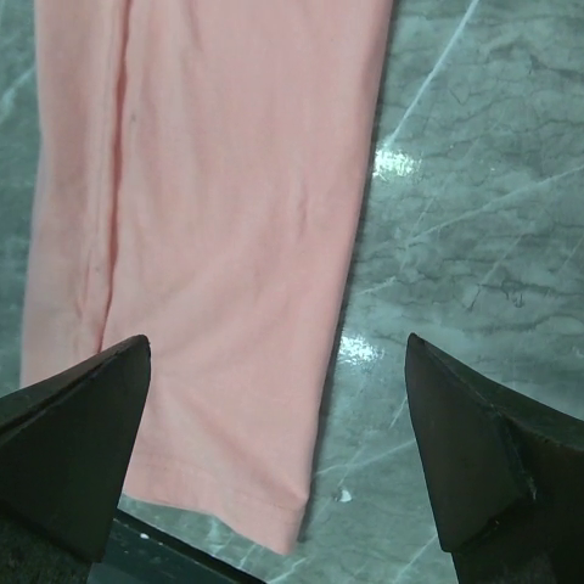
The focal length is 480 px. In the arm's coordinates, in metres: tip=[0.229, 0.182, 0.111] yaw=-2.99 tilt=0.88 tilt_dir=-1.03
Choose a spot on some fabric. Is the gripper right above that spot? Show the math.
Fabric: pixel (207, 122)
Spot straight below the gripper: (368, 310)
Error right in the image ≈ -0.094 m
Error up in the image ≈ 0.102 m
Image right, in the arm's axes = (cos(yaw), sin(yaw)) = (cos(-2.99), sin(-2.99)) = (-0.989, -0.151)
Image up, in the arm's axes = (-sin(yaw), cos(yaw)) = (0.151, -0.989)
Move = error right × image right + error up × image up = -0.094 × (-0.989, -0.151) + 0.102 × (0.151, -0.989) = (0.108, -0.087) m
Target = tip + move = (0.229, 0.182) + (0.108, -0.087) = (0.337, 0.095) m
Distance to move = √(0.108² + (-0.087)²) = 0.139 m
Lined up (within 0.02 m)? 0.139 ≥ 0.02, so no
